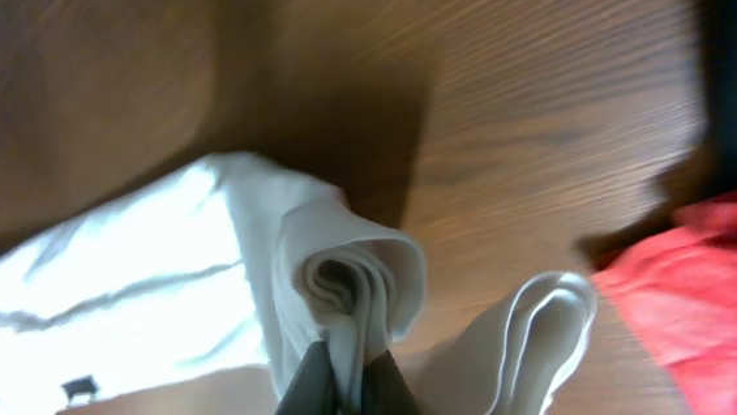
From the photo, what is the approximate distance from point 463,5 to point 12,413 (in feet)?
1.97

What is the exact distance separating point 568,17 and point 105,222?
0.30 meters

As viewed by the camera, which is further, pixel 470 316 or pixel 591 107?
pixel 470 316

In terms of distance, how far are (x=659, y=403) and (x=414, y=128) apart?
19.5cm

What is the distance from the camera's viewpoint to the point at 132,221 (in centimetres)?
28.2

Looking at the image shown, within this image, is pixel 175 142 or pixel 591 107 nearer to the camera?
pixel 591 107

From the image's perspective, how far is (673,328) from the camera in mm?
197

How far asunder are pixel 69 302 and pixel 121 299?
0.205ft

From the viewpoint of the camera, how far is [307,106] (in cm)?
21.1

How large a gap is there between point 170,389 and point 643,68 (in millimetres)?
423

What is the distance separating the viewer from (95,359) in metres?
0.38

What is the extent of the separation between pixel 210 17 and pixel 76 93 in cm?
11.7

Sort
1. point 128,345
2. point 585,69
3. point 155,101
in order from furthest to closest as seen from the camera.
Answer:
point 128,345 > point 155,101 > point 585,69

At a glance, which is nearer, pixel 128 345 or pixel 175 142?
pixel 175 142

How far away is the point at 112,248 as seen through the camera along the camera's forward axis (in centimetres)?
30.0

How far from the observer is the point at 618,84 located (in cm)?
16.8

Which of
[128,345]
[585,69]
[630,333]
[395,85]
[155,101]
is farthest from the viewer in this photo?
[128,345]

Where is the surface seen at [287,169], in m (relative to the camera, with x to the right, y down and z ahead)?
(-0.044, -0.021, 0.230)

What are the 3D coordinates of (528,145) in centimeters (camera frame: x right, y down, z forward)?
(7.0, -2.7, 18.8)

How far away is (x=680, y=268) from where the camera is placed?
181 mm

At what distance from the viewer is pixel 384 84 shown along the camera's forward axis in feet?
0.64

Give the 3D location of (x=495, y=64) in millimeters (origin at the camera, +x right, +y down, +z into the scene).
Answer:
(52, -59, 177)

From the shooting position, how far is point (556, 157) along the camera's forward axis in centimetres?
18.7
